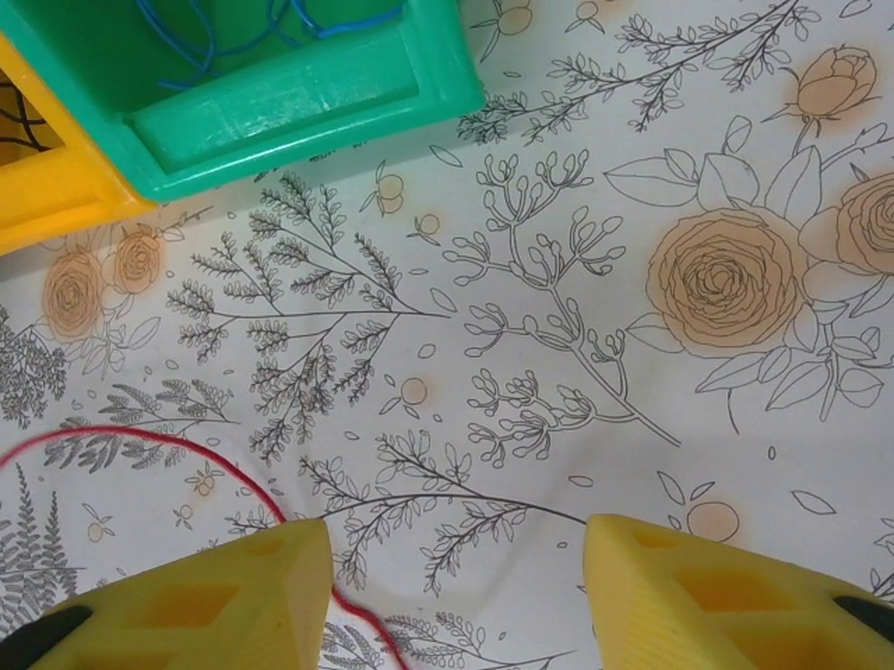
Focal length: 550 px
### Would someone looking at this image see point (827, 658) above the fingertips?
no

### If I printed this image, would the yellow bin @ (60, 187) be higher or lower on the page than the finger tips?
higher

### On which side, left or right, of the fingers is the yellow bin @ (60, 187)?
left

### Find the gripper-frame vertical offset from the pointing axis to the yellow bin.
4 cm up

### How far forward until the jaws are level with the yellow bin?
12 cm

